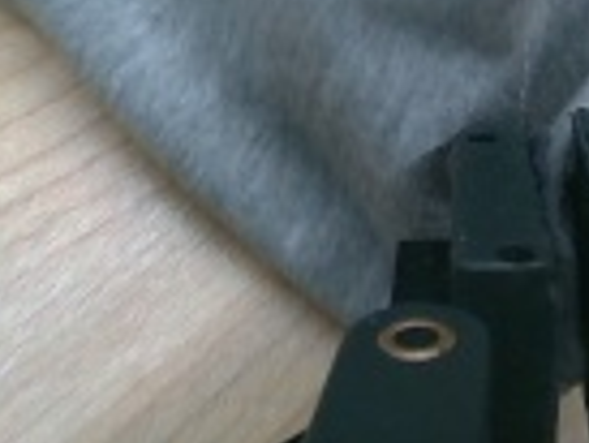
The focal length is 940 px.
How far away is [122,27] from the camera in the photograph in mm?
110

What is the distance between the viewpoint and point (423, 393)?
6.5 centimetres

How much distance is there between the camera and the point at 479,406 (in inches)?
2.48

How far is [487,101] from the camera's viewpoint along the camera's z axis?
9.8 centimetres

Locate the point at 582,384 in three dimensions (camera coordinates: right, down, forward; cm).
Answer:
(2.8, 1.6, 9.0)

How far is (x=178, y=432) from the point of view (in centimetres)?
11.4

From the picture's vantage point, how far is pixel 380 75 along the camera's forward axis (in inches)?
3.82

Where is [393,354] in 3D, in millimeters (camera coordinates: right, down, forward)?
(8, 10, 70)

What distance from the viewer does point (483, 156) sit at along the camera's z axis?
3.62 inches

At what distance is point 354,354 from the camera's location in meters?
0.070

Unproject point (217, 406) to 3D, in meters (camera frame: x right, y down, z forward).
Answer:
(-0.008, 0.021, 0.114)

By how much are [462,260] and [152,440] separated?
52mm

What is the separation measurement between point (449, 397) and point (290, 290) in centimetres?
4.5

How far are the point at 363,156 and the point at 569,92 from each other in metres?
0.027

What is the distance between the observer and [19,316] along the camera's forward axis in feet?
0.392
